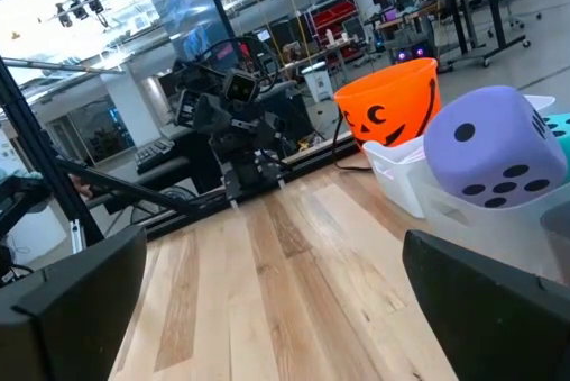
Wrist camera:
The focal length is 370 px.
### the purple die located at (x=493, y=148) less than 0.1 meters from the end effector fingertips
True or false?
false

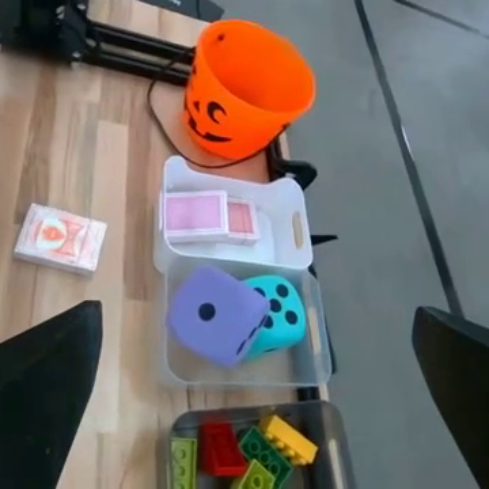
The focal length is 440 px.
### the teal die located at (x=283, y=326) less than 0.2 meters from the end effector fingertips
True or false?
false

